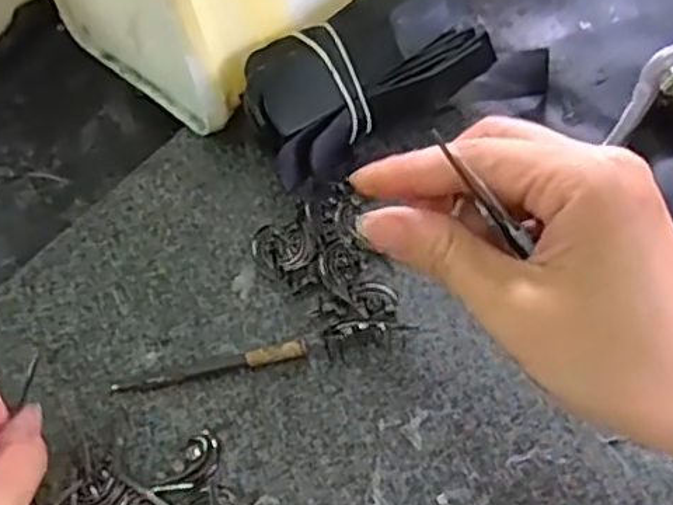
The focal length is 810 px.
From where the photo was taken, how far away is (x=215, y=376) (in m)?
0.34

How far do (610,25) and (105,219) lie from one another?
11.32 inches

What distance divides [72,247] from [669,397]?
0.26m

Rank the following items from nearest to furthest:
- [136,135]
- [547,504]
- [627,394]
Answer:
1. [627,394]
2. [547,504]
3. [136,135]

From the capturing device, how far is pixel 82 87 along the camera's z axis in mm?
449

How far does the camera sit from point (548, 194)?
23.1 centimetres

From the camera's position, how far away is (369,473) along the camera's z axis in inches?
12.28

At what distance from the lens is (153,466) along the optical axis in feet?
1.03

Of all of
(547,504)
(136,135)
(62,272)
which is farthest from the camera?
(136,135)

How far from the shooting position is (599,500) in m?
0.30

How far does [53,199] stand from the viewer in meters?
0.41

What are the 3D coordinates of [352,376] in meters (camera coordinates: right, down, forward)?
(0.007, 0.051, 0.332)

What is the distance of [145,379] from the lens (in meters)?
0.33

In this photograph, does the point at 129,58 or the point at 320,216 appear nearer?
the point at 320,216

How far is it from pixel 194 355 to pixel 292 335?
0.139ft

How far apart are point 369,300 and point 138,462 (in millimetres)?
115

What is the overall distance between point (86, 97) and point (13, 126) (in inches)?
1.68

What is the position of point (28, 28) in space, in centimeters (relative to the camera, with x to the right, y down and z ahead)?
(-17.4, -12.6, 45.5)

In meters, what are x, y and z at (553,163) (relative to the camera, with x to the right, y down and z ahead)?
(0.061, -0.025, 0.232)

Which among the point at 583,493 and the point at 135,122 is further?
the point at 135,122

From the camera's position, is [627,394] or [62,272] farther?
[62,272]

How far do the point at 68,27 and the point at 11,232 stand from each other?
0.440 ft

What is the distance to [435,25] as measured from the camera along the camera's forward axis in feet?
1.23
